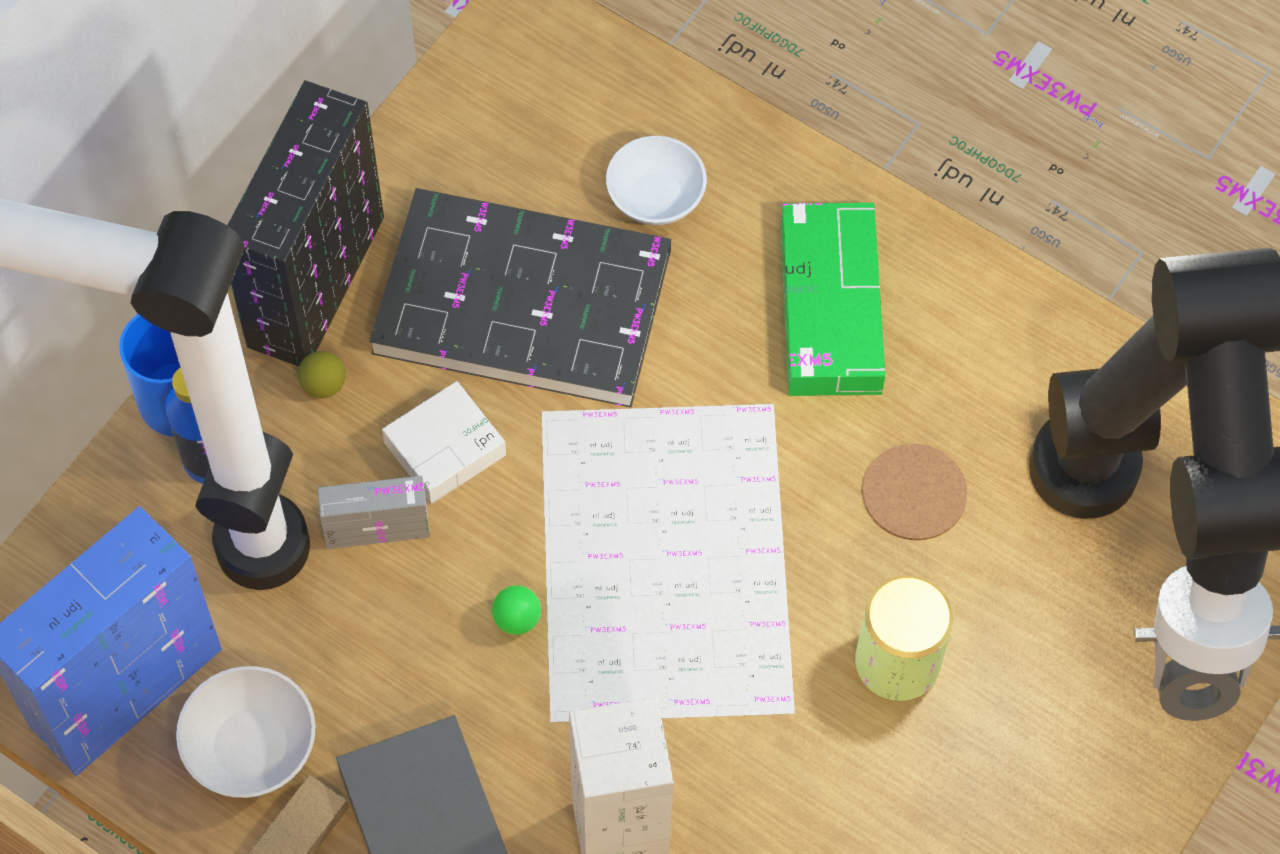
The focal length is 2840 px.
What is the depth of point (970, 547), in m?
2.510
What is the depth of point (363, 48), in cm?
298.8
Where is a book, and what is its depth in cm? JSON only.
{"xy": [521, 297], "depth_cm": 258.7}
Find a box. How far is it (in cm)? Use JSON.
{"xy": [832, 299], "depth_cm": 257.3}
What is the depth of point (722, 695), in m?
2.447
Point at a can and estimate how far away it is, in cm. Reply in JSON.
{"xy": [903, 638], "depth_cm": 235.3}
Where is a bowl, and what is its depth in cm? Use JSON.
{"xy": [245, 732], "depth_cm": 242.4}
